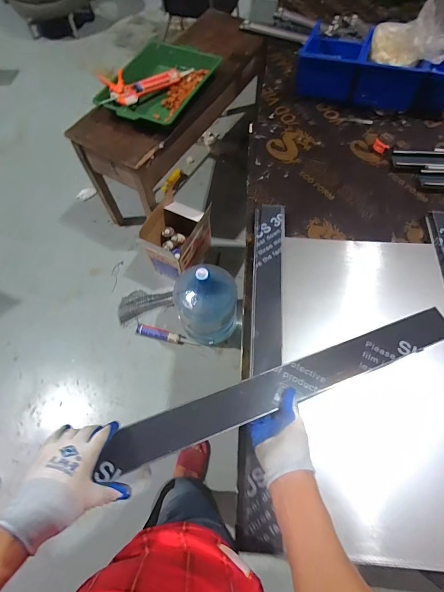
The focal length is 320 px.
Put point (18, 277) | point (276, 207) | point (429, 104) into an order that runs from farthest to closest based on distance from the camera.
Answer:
point (18, 277), point (429, 104), point (276, 207)

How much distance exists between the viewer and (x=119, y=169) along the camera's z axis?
129.0cm

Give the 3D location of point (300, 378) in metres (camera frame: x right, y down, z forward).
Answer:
(0.148, 0.158, 0.610)

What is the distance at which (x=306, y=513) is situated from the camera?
0.435 metres

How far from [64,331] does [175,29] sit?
79.21 inches

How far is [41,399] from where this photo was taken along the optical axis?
4.719 feet

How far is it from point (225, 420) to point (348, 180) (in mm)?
796

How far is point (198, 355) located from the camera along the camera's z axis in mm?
1524

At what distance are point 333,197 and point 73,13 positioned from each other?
7.466 feet

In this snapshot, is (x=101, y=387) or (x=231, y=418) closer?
(x=231, y=418)

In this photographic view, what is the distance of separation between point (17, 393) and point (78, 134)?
3.744 ft

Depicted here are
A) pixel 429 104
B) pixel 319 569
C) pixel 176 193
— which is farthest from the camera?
pixel 176 193

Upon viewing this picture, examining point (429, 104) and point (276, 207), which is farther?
point (429, 104)

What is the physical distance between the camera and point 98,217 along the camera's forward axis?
70.94 inches

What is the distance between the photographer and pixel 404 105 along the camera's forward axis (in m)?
1.078

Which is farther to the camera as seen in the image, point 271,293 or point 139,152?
point 139,152

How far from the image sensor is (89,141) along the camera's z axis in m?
1.265

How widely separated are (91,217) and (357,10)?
61.67 inches

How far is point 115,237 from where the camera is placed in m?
1.793

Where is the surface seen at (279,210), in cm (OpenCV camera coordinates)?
(16.2, -23.9, 90.0)

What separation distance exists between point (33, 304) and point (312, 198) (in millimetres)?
1417

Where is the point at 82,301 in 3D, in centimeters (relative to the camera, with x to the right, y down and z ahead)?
(-70.5, 2.9, 162.6)

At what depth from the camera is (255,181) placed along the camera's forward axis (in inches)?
39.29
